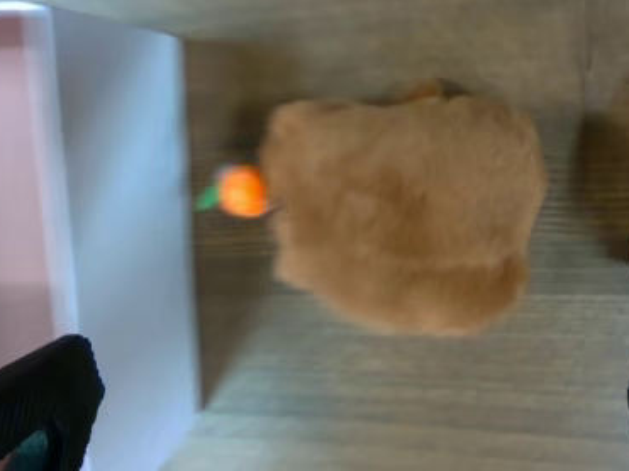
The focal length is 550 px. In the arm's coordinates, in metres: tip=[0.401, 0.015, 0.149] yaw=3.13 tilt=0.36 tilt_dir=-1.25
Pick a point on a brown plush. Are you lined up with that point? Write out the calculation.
Brown plush: pixel (407, 182)
Spot straight below the gripper: (405, 209)
Offset right in the picture ≈ 0.004 m
Offset up in the picture ≈ 0.020 m
Picture right, in the arm's axes = (cos(yaw), sin(yaw)) = (cos(3.13), sin(3.13)) = (-1.000, 0.012)
Picture up, in the arm's axes = (-sin(yaw), cos(yaw)) = (-0.012, -1.000)
Move = offset right × picture right + offset up × picture up = 0.004 × (-1.000, 0.012) + 0.020 × (-0.012, -1.000) = (-0.004, -0.020) m
Target = tip + move = (0.401, 0.015) + (-0.004, -0.020) = (0.397, -0.005) m
Distance to move = √((-0.004)² + (-0.020)²) = 0.02040 m
Lined up (within 0.02 m)? 0.02040 ≥ 0.02, so no
